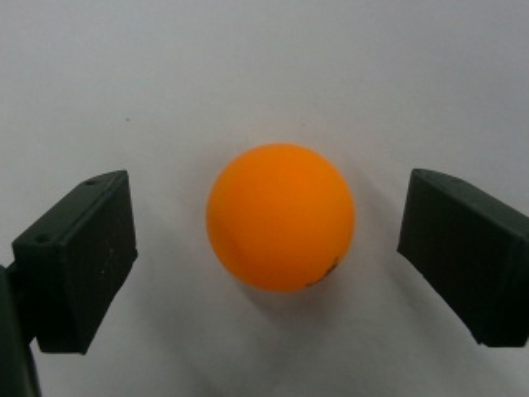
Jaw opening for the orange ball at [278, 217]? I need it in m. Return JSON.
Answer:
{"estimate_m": 0.038}
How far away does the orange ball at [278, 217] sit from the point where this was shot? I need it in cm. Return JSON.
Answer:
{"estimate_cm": 8.6}
